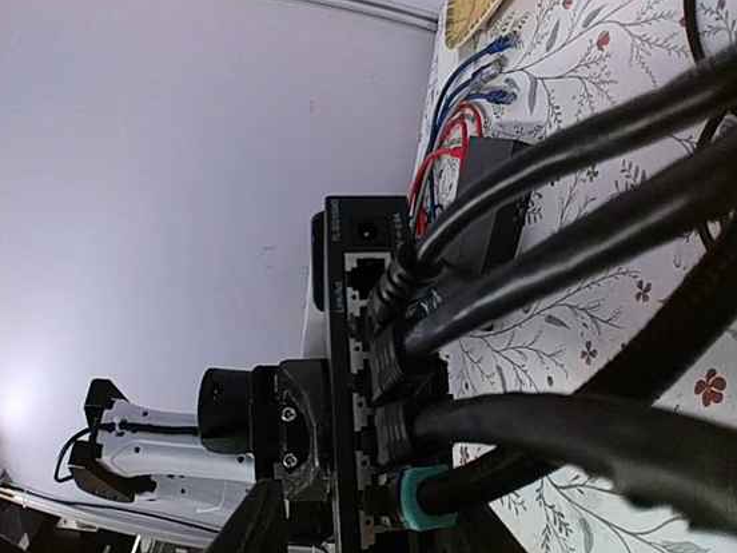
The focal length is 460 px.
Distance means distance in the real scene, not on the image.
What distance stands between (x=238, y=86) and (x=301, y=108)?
0.11 metres

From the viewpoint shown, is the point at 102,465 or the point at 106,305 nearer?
the point at 102,465

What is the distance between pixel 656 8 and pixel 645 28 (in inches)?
0.60

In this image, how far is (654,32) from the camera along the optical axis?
20.8cm

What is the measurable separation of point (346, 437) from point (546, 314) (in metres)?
0.24

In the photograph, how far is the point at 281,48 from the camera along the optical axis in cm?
68.3

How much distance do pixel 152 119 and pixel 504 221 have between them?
59.7cm

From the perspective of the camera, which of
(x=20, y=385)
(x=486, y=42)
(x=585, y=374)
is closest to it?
(x=585, y=374)

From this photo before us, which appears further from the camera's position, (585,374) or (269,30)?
(269,30)

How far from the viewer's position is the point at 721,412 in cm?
14.9

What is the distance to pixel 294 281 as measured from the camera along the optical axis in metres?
0.75

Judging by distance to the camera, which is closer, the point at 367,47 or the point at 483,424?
the point at 483,424

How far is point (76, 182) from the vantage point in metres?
0.65

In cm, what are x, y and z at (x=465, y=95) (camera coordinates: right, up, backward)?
(10.8, 19.8, -46.6)

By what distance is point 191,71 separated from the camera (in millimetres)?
660

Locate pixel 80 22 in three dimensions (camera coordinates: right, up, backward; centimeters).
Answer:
(-50.4, 44.5, -59.9)

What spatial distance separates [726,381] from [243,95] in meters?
0.73

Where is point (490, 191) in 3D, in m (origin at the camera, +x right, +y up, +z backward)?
(0.019, 0.013, -0.067)

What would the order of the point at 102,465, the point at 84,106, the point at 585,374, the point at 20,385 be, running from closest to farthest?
the point at 585,374 < the point at 102,465 < the point at 84,106 < the point at 20,385

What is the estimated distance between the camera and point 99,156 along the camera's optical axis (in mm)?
651

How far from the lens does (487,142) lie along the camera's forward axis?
0.38 m

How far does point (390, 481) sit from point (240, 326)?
2.269 ft

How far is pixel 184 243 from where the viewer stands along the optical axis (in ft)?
2.31
